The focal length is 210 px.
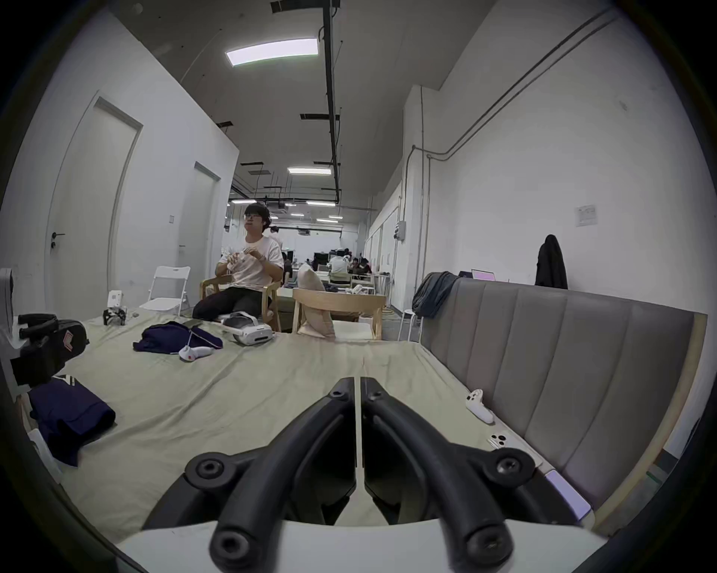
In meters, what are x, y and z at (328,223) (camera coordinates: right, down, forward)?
(-0.955, -2.049, 6.614)

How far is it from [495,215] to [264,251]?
260.2cm

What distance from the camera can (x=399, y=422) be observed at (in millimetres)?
67

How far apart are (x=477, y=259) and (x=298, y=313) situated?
2.47 meters

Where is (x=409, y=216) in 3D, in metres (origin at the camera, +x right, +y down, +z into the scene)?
(0.982, -1.377, 3.902)

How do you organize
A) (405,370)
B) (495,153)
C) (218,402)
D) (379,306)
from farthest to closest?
(495,153) > (379,306) > (405,370) > (218,402)

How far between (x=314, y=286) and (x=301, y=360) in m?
0.42

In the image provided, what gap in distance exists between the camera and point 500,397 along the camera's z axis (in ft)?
1.51

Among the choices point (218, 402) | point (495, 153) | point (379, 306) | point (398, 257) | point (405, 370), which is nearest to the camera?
point (218, 402)

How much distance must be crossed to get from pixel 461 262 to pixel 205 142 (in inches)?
178.20

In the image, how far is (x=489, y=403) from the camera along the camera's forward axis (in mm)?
498

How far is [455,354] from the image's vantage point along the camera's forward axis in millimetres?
744

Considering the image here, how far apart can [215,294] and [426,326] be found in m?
1.42

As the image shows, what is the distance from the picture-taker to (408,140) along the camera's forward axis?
3984mm

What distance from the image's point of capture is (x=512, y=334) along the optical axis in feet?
1.53

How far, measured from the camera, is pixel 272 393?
52.7 cm

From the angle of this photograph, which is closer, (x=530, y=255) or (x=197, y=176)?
(x=530, y=255)

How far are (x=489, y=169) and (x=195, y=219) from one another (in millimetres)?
4431

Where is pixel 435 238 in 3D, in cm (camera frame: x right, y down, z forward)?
(143.5, -90.0, 370.5)

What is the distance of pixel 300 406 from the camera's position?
488mm

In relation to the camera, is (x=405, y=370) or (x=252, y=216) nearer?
(x=405, y=370)

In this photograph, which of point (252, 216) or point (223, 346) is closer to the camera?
point (223, 346)

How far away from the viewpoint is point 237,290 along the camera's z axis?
1.40m
